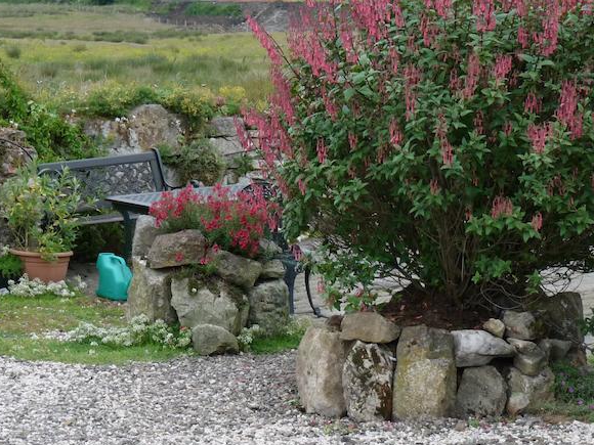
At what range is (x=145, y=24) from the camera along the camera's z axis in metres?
37.9

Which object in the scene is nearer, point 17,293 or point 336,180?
point 336,180

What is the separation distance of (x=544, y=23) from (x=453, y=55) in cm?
40

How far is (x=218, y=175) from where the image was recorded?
10.9 metres

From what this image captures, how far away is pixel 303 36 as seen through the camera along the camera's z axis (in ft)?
17.6

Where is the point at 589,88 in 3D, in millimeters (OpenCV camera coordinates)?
(1234, -566, 4987)

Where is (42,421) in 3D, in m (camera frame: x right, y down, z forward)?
(-1.18, 0.92, 5.44)

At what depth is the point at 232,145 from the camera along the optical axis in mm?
11643

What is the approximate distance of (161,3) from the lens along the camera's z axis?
43869 mm

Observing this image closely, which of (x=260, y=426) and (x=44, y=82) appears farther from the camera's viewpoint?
(x=44, y=82)

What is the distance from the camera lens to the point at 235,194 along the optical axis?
788 centimetres

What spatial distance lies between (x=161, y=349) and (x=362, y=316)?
1.93 meters

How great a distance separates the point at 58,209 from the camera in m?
8.78

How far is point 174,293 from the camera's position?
7.04 metres

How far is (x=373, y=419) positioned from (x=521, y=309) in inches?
34.3

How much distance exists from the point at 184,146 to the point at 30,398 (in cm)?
538

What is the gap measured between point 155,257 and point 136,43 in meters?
25.4

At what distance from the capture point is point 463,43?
16.5 ft

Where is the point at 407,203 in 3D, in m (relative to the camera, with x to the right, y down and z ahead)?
(0.50, -0.09, 5.32)

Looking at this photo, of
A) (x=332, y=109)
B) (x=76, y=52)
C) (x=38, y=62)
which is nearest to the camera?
(x=332, y=109)

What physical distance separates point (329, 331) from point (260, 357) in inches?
54.5

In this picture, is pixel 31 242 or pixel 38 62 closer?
pixel 31 242

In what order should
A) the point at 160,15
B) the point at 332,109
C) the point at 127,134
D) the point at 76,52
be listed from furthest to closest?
1. the point at 160,15
2. the point at 76,52
3. the point at 127,134
4. the point at 332,109
